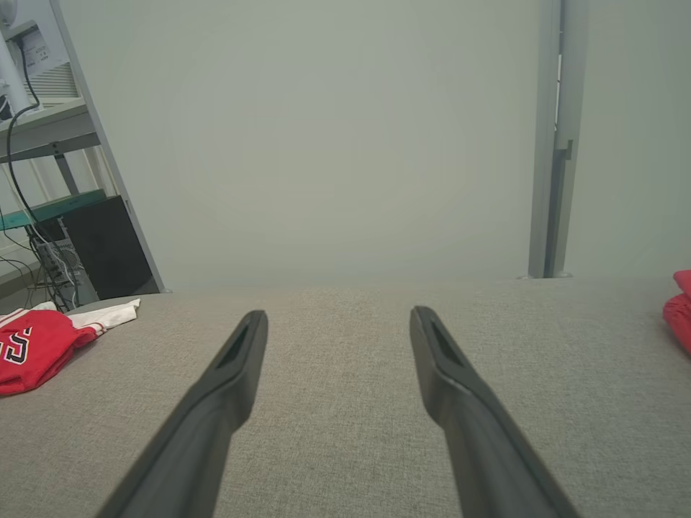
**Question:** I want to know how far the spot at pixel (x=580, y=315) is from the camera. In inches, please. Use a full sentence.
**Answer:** The spot at pixel (x=580, y=315) has a depth from the camera of 14.3 in.

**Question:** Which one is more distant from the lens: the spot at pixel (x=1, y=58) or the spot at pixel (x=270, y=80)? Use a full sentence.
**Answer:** Seen from the camera, of the spot at pixel (x=1, y=58) and the spot at pixel (x=270, y=80) the further one is the spot at pixel (x=1, y=58).

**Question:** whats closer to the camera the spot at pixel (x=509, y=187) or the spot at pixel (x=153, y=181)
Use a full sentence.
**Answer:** Of the spot at pixel (x=153, y=181) and the spot at pixel (x=509, y=187), the one nearer the lens is the spot at pixel (x=509, y=187).

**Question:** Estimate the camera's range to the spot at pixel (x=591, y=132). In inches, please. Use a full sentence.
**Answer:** The camera sees the spot at pixel (x=591, y=132) at a depth of 25.5 in.

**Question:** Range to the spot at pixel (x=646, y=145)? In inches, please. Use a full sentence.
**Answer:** Relative to the camera, the spot at pixel (x=646, y=145) sits at a depth of 24.9 in.

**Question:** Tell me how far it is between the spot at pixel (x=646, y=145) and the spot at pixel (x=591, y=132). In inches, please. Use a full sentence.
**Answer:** The distance separating the spot at pixel (x=646, y=145) and the spot at pixel (x=591, y=132) is roughly 3.7 in.

